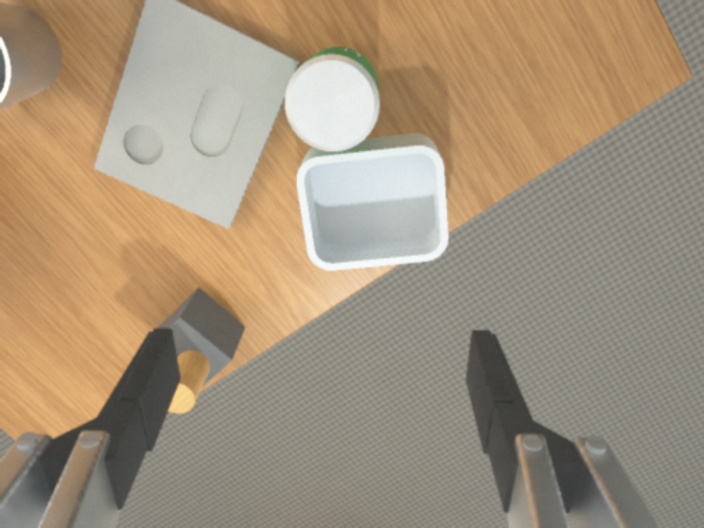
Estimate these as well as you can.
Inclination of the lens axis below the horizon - 67°
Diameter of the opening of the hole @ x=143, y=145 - 3.9 centimeters
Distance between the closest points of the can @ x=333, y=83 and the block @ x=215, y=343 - 22.5 centimeters
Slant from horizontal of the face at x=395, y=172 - 0°
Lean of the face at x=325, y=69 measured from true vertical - 89°
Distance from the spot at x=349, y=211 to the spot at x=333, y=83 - 17.1 centimeters
